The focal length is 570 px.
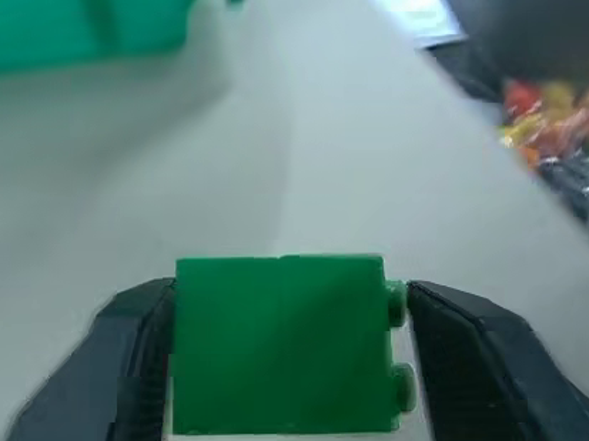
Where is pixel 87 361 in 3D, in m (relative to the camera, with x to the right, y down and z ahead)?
(-0.025, 0.017, 0.067)

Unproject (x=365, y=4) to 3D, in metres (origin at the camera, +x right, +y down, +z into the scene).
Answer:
(0.035, -0.107, 0.292)

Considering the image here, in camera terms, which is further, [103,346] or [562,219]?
[562,219]

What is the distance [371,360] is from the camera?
96 mm

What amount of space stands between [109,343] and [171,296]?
2.4 cm

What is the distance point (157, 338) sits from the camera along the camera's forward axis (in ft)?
0.267

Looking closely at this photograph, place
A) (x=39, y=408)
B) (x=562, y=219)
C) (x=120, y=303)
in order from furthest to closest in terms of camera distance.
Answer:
1. (x=562, y=219)
2. (x=120, y=303)
3. (x=39, y=408)

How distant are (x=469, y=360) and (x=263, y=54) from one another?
216 millimetres

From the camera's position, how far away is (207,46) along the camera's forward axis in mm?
272

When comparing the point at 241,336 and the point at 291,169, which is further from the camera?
the point at 291,169

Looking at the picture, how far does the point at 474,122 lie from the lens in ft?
0.774

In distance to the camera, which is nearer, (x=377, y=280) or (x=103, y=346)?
(x=103, y=346)

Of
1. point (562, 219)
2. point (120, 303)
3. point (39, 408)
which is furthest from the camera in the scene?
point (562, 219)

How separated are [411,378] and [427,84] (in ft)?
0.587

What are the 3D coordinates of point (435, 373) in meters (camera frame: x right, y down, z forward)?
(0.022, 0.024, 0.090)

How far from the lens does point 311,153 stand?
22.2 centimetres

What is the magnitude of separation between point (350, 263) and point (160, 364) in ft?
0.126

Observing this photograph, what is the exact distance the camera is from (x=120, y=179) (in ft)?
0.709

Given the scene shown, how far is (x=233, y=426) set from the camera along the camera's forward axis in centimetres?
9.3

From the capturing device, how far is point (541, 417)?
6.3cm

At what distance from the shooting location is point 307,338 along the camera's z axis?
0.097m
